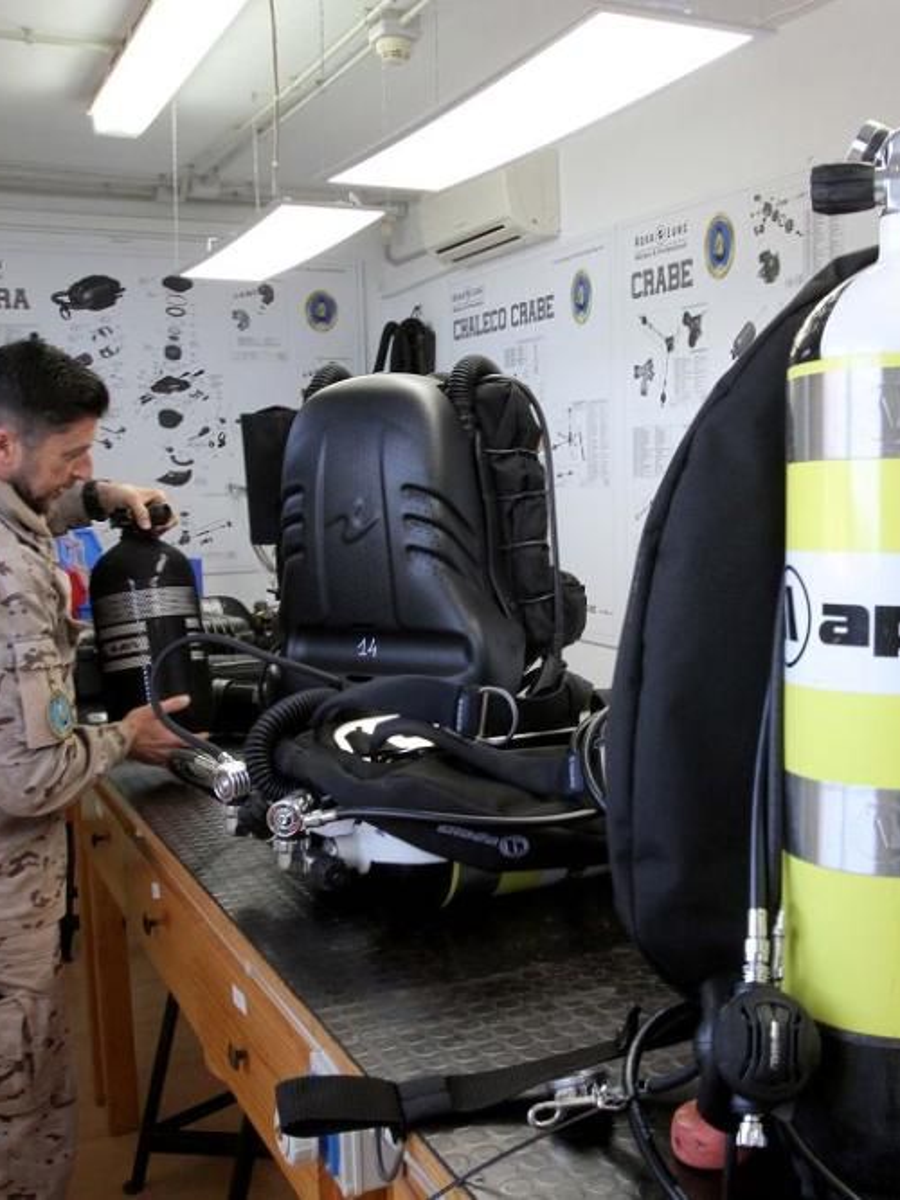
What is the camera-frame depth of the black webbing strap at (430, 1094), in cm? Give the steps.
Edge pixels: (274, 1103), (620, 1056)
Actual span parallel to the image plane ≈ 25.7 cm
Apparent span = √((620 - 274)² + (1103 - 1056)²) = 349 px
Focal length ≈ 1260 px
Depth = focal length × actual span / apparent span = 1260 × 25.7 / 349 = 92.8 cm
